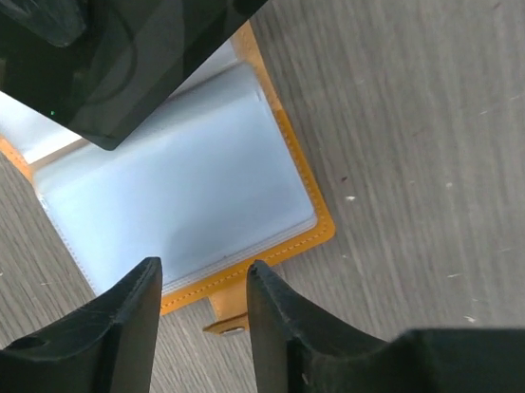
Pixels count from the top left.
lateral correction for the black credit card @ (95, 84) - left
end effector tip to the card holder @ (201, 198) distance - 2.6 cm
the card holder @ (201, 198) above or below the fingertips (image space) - above
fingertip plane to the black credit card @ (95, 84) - 2.5 cm
